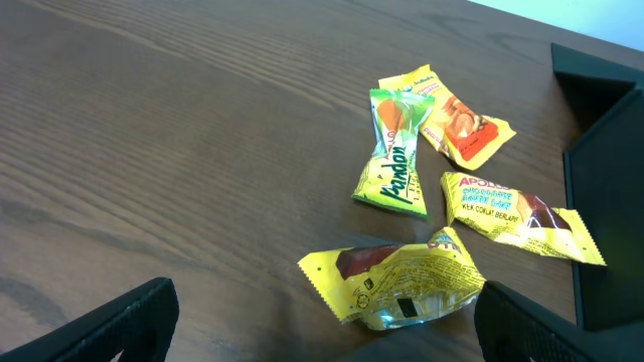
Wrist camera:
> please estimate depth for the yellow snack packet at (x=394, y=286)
Roughly 181 mm
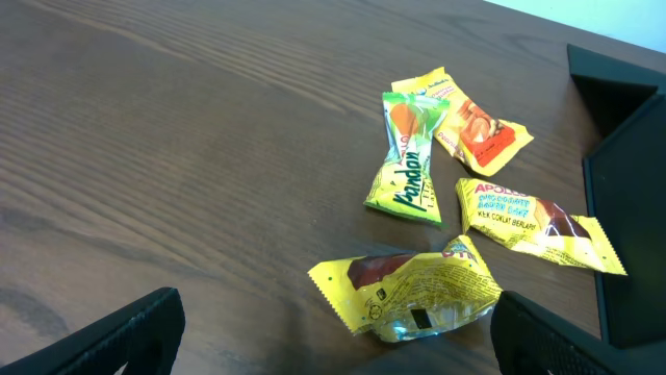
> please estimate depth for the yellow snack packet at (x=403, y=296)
Roughly 181 mm
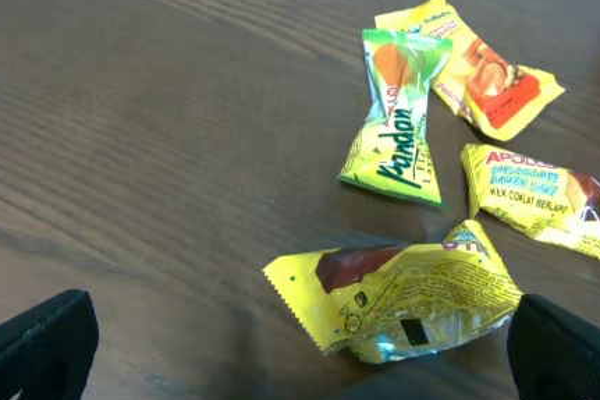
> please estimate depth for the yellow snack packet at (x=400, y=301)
Roughly 182 mm
